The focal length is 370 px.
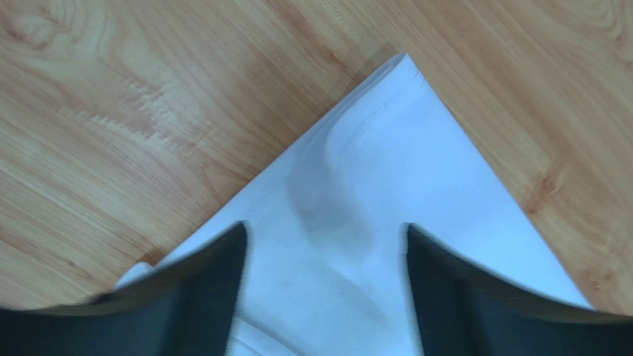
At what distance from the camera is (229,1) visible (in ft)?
0.568

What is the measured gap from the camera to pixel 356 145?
0.190 metres

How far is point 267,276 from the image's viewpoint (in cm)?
11.7

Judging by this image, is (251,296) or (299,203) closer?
(251,296)

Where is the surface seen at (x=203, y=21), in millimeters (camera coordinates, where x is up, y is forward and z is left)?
(73, 173, 52)

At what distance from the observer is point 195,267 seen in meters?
0.093

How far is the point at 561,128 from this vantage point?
217mm

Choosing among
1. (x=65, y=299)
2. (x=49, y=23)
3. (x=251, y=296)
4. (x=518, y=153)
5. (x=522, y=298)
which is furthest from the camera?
(x=518, y=153)

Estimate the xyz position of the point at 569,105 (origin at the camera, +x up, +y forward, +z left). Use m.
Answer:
(0.044, 0.215, -0.152)

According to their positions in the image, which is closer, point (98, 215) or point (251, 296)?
point (251, 296)

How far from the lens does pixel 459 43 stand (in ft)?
0.642

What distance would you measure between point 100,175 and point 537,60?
0.242 metres

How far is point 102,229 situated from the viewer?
18.4cm

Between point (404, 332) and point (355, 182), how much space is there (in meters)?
0.112

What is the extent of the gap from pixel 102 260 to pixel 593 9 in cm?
30.2

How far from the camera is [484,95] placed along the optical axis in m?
0.204

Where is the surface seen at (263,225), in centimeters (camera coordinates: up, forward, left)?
(-2.6, 19.5, 2.8)

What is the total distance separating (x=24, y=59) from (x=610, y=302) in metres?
0.380

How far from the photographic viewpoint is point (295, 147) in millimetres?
190

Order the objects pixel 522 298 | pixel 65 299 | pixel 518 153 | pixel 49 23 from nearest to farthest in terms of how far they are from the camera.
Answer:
pixel 522 298
pixel 49 23
pixel 65 299
pixel 518 153

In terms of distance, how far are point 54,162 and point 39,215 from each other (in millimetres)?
28

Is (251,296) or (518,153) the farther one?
(518,153)
